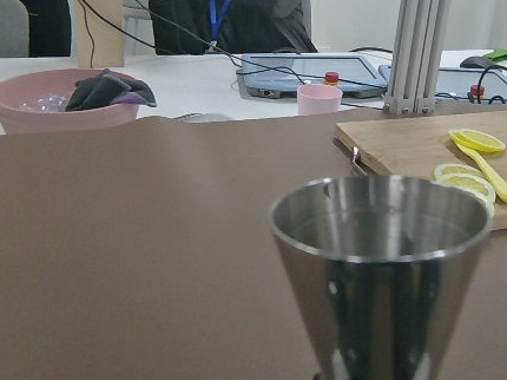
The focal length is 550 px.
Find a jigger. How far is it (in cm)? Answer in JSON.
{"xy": [377, 248], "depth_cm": 14.6}
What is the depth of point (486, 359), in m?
0.361
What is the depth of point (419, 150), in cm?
62.3
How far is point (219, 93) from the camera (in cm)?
110.0
